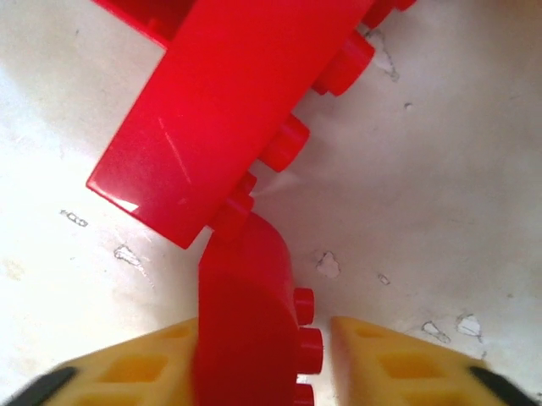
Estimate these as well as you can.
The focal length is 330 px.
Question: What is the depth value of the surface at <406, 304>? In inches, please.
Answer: roughly 3.8 inches

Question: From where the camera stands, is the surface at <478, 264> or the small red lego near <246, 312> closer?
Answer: the small red lego near <246, 312>

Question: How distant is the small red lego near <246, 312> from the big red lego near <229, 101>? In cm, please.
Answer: roughly 4.0 centimetres

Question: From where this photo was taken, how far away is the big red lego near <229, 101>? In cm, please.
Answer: roughly 4.8 centimetres

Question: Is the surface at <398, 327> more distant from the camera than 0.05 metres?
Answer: yes

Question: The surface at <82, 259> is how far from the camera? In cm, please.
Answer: roughly 9.1 centimetres

